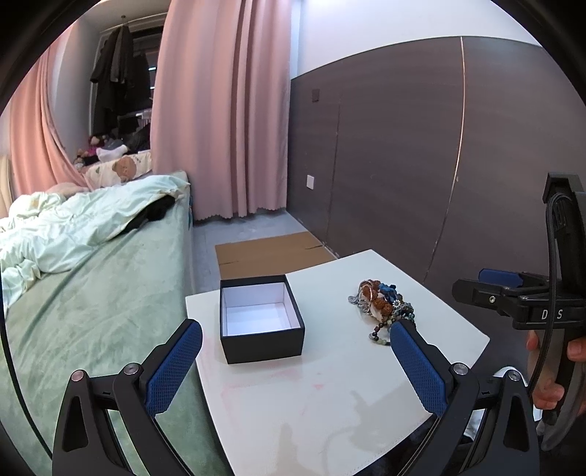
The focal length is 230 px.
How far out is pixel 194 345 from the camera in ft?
0.31

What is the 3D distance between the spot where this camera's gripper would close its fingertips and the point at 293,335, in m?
0.14

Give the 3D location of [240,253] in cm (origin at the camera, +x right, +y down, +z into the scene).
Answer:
(-32.8, -0.7, 134.7)

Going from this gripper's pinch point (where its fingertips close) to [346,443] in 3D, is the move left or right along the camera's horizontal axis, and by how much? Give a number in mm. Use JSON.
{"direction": "right", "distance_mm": 56}

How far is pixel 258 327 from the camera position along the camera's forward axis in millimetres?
326

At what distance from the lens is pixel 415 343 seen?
81 mm

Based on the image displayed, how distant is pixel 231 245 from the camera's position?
4.694 ft

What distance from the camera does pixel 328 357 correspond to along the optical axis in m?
0.28

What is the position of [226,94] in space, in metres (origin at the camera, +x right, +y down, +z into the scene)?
(-0.470, -1.095, 1.207)

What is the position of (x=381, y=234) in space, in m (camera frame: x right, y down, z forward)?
(0.391, -0.092, 0.961)

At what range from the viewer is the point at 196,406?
0.21m

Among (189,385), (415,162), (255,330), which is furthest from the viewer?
(415,162)

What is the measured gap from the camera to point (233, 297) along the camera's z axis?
0.35m

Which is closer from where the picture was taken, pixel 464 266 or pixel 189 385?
pixel 189 385

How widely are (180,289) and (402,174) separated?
847 millimetres

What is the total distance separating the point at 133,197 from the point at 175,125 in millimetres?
959

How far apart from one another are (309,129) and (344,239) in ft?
2.59

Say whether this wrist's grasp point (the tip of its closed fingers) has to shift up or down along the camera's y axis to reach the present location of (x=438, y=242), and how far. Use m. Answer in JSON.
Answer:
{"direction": "up", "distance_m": 0.076}

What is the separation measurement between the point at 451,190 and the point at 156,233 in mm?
949

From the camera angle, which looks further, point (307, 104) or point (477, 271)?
point (307, 104)

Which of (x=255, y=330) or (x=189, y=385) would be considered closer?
(x=189, y=385)

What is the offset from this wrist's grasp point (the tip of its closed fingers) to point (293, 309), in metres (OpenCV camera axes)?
(-0.001, 0.038, 0.162)

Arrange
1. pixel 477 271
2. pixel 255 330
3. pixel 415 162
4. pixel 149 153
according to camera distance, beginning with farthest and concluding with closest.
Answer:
pixel 149 153
pixel 415 162
pixel 477 271
pixel 255 330

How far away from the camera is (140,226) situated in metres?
0.62

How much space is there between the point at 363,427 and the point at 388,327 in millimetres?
162

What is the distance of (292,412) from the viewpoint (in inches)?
8.41

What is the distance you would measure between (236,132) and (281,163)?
437 millimetres
